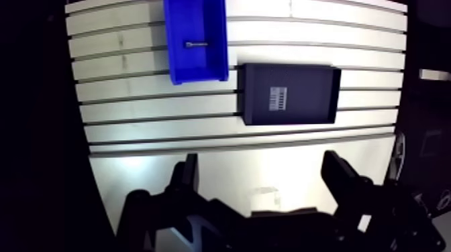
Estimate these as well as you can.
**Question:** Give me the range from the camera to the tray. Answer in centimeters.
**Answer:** Approximately 53.2 cm.

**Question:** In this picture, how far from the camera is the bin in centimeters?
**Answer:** The bin sits about 49.6 cm away.

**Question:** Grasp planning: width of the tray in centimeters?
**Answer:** I'd estimate 12.9 cm.

